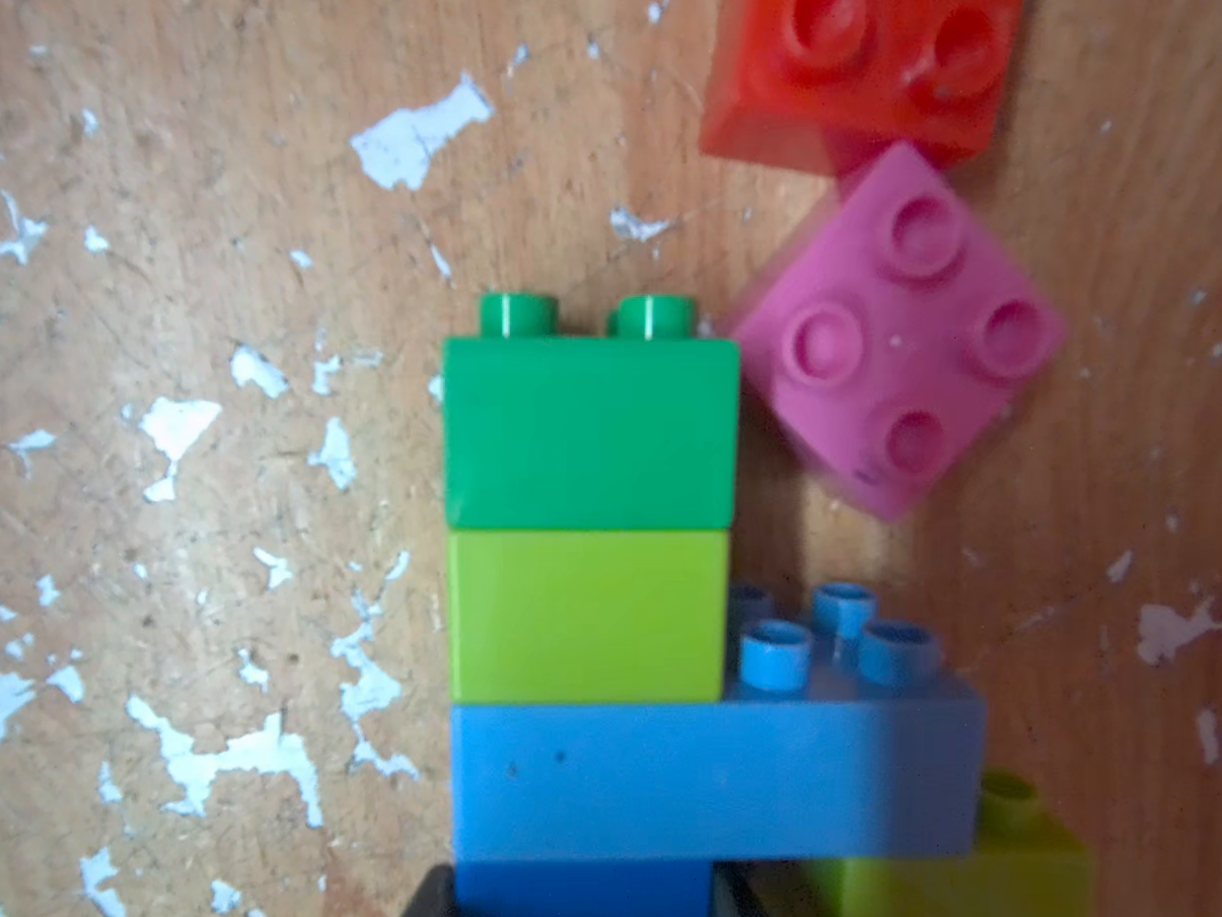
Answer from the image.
With x growing to the right, is centre_x minus the pink square brick at column 893, row 332's x less than zero?
Answer: Yes
To guide a person at the camera from the pink square brick at column 893, row 332 to the lime plastic brick at column 582, row 615, do I say go left or right?
Answer: Left
